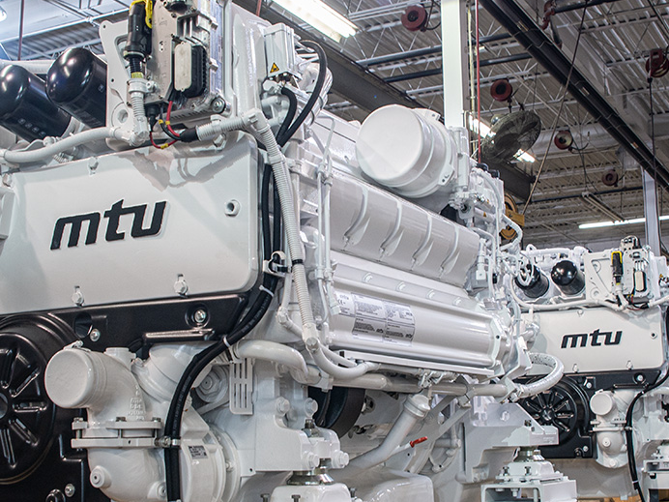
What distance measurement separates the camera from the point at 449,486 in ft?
18.1

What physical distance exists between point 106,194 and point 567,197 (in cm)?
1863

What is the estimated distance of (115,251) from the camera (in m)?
3.45

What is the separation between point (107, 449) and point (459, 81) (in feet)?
21.8

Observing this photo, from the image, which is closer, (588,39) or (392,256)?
(392,256)

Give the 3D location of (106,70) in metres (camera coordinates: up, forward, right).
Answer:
(0.65, 3.51, -0.82)

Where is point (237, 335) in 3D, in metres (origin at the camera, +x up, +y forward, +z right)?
(-0.27, 3.15, -0.31)

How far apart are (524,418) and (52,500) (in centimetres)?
337

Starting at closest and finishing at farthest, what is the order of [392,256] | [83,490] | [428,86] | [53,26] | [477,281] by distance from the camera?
[83,490]
[392,256]
[477,281]
[53,26]
[428,86]

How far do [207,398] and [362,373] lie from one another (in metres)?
0.56

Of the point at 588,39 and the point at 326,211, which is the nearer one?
the point at 326,211

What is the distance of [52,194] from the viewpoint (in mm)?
3672

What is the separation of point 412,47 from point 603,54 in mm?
2768

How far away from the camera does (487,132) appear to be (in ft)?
42.6

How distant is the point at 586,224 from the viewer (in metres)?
21.1

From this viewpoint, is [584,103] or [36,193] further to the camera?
[584,103]

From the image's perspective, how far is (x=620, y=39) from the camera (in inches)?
517

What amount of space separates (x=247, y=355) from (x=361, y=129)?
1.73 m

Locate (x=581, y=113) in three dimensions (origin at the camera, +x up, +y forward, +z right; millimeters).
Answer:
(2272, 16106, 4088)

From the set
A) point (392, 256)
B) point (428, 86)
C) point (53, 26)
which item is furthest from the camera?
point (428, 86)

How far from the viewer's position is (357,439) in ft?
15.0

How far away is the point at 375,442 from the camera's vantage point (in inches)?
182

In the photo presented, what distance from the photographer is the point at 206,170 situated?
3287 mm
